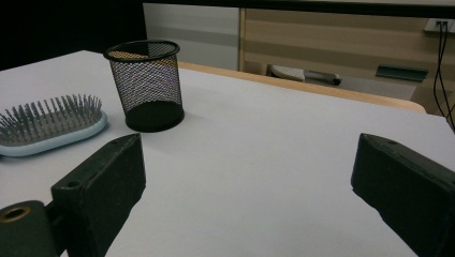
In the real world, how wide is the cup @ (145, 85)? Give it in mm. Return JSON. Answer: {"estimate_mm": 74}
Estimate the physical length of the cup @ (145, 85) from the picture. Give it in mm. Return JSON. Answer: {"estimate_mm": 126}
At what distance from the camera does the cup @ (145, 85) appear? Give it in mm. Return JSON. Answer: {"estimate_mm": 269}
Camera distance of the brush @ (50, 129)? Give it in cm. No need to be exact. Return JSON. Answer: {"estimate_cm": 28}
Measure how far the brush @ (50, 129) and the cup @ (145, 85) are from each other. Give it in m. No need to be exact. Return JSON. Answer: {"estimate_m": 0.13}
